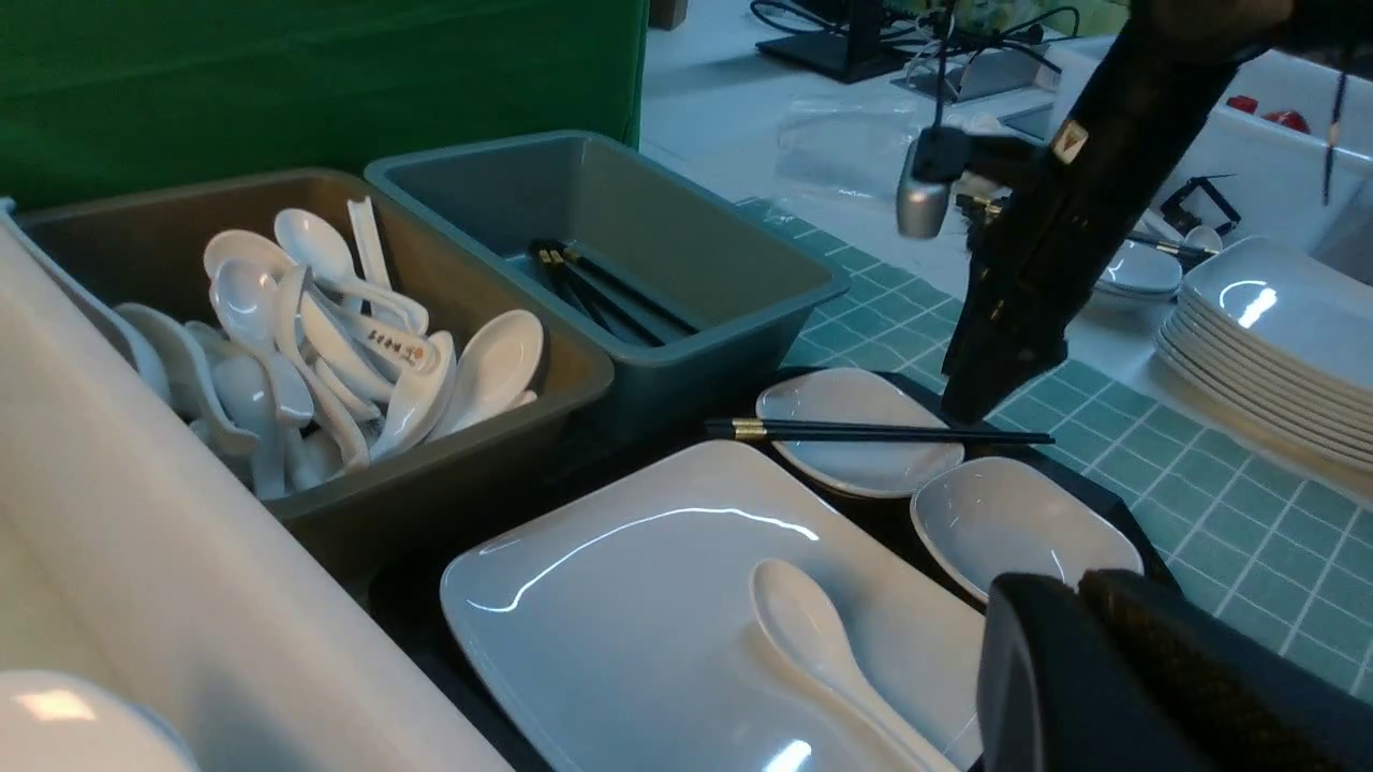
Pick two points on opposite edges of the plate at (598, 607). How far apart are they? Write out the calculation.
Physical size ≈ 28.6 cm
Edge pixels: (443, 609), (964, 603)
Size in the image = √((964 − 443)² + (609 − 603)²) = 521 px
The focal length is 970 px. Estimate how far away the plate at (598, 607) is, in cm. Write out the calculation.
Distance = focal length × physical size / size in the image = 970 × 28.6 / 521 = 53.2 cm
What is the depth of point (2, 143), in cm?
55.4
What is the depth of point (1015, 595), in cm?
10.8
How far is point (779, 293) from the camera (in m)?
0.752
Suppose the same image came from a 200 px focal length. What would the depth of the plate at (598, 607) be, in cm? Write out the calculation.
Distance = focal length × physical size / size in the image = 200 × 28.6 / 521 = 11.0 cm
